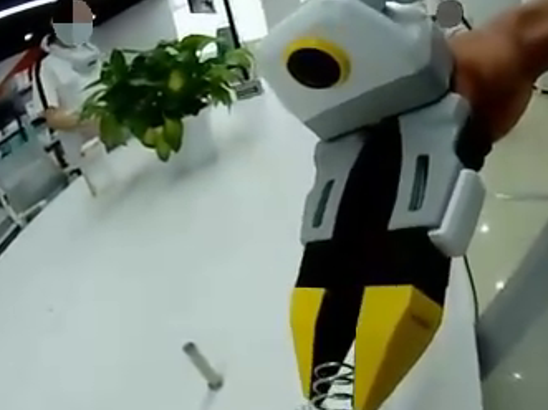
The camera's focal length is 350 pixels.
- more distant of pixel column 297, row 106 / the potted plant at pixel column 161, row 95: potted plant at pixel column 161, row 95
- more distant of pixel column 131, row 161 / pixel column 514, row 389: pixel column 131, row 161
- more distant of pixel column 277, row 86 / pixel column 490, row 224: pixel column 490, row 224
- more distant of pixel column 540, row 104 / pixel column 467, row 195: pixel column 540, row 104
